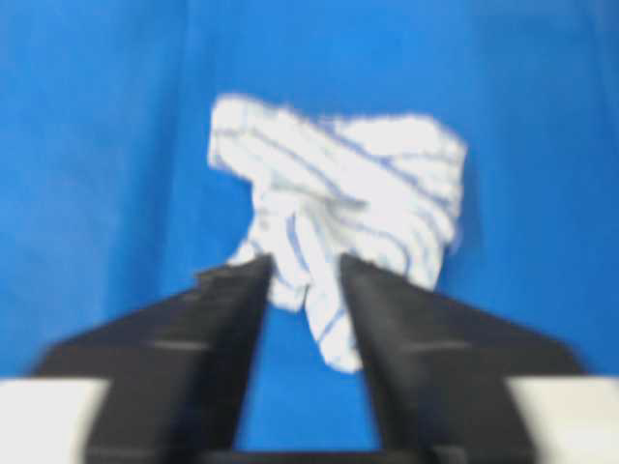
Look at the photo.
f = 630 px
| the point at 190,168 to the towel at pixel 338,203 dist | 9.7 cm |
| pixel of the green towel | No green towel visible |
